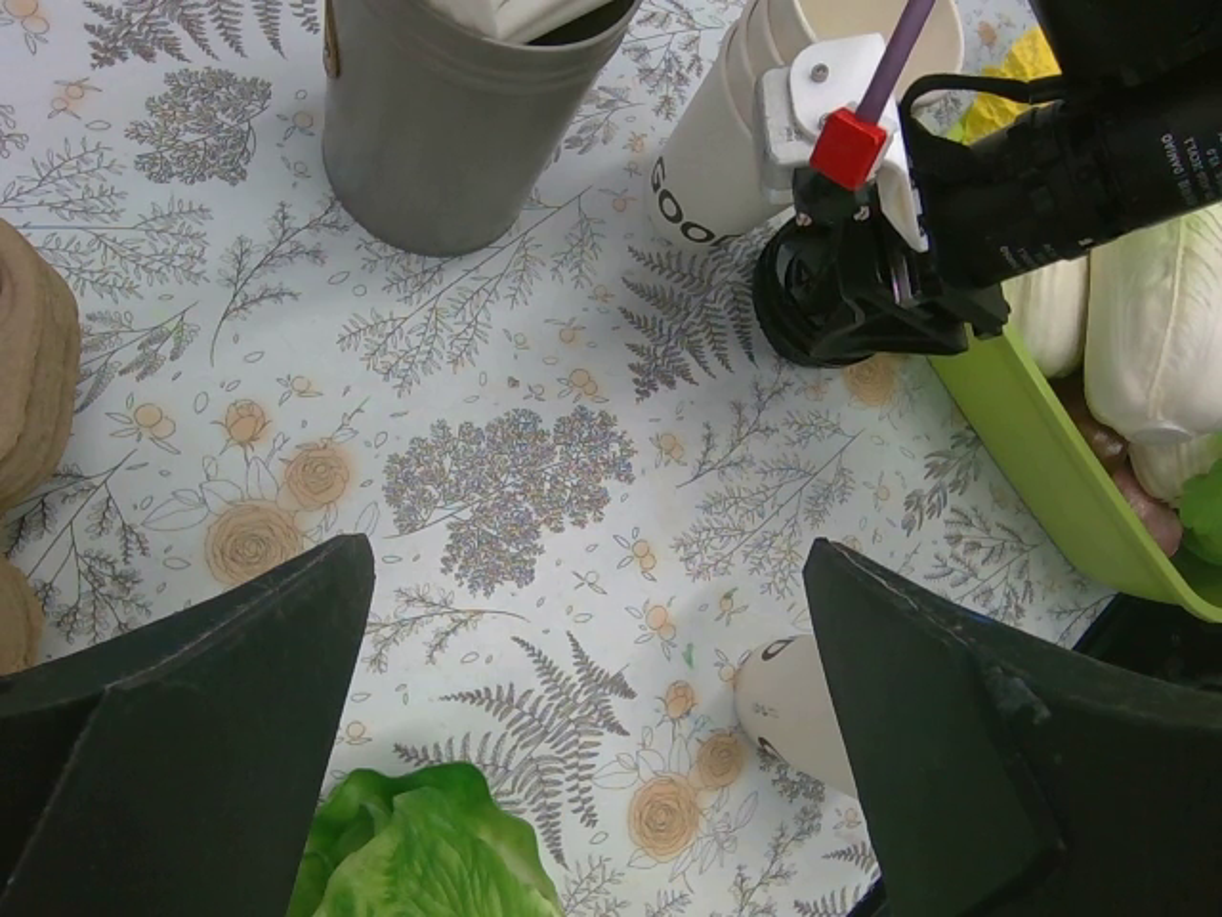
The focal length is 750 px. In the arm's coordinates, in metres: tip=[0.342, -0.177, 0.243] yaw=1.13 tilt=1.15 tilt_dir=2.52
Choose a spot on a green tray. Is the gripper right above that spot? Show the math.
Green tray: pixel (1003, 396)
Where the gripper would land: (413, 606)
Gap right in the picture ≈ 0.331 m
Gap up in the picture ≈ 0.131 m
Picture right, in the arm's axes = (cos(yaw), sin(yaw)) = (cos(1.13), sin(1.13)) = (0.427, 0.904)
Picture up, in the arm's axes = (-sin(yaw), cos(yaw)) = (-0.904, 0.427)
Move = gap right · picture right + gap up · picture up = 0.331 · (0.427, 0.904) + 0.131 · (-0.904, 0.427) = (0.023, 0.355) m
New position = tip + move = (0.342, -0.177) + (0.023, 0.355) = (0.365, 0.178) m
Length of the move = √(0.023² + 0.355²) = 0.356 m
Lined up (within 0.02 m)? 0.356 ≥ 0.02, so no
